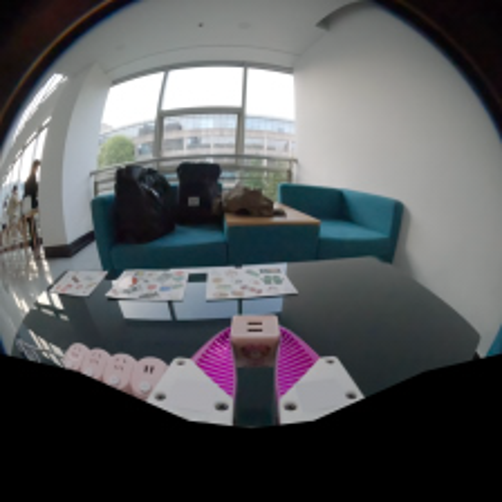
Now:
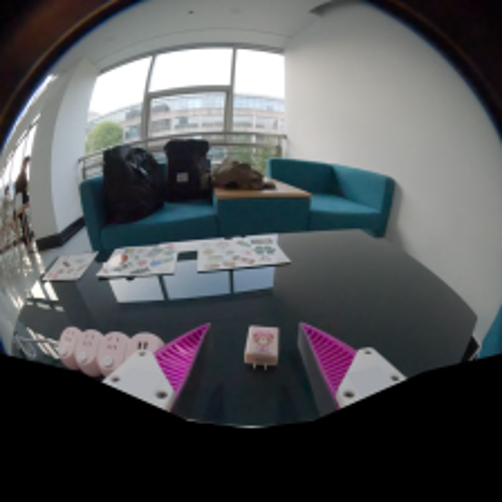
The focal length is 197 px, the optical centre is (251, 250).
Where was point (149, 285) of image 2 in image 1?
[157, 308]
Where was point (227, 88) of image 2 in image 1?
[238, 110]
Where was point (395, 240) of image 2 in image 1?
[403, 266]
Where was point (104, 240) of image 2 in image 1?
[114, 260]
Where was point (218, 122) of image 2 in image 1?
[230, 143]
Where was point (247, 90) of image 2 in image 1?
[258, 112]
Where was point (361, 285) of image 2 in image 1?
[366, 316]
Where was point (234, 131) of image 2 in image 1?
[245, 153]
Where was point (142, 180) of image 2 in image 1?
[153, 202]
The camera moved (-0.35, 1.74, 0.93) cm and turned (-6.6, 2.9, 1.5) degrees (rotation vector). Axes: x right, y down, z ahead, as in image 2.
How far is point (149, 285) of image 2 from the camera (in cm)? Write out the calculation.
Same point in image 1: (157, 308)
Lens distortion: too large to triangulate
Depth ≈ 35.2 cm
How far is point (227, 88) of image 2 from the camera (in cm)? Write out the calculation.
Same point in image 1: (238, 110)
Lens distortion: too large to triangulate
Depth ≈ 221.0 cm
